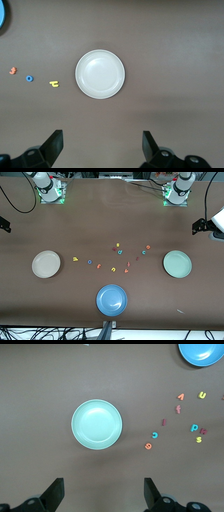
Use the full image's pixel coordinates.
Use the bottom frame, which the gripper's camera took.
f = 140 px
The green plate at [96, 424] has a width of 19.8 centimetres.
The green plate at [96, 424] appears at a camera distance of 54.9 centimetres.
